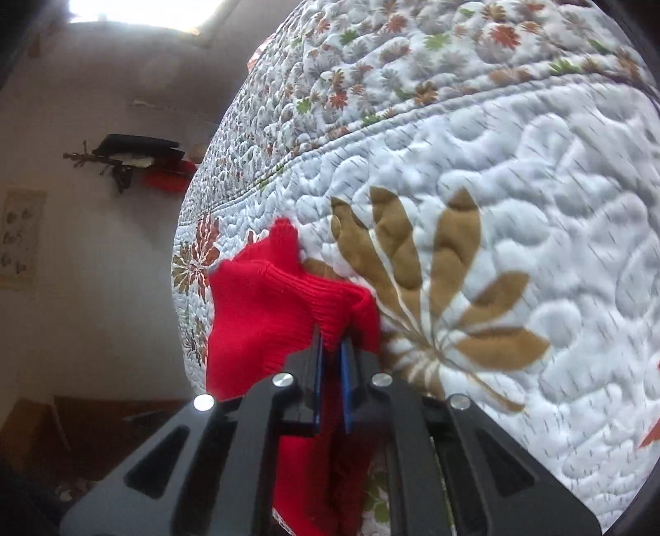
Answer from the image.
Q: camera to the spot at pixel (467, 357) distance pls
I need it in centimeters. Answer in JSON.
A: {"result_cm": 7.1}
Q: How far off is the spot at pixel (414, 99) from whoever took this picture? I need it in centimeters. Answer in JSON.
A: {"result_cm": 7.8}
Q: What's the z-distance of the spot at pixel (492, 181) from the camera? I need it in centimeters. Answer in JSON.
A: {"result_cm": 6.2}
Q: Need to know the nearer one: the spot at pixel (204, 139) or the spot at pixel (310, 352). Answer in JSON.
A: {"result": "spot at pixel (310, 352)"}
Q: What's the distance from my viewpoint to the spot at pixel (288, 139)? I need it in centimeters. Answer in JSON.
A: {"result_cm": 15.2}
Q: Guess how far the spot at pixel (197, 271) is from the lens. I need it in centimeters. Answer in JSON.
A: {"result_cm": 39.5}
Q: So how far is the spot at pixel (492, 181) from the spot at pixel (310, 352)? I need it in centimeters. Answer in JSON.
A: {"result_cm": 8.9}
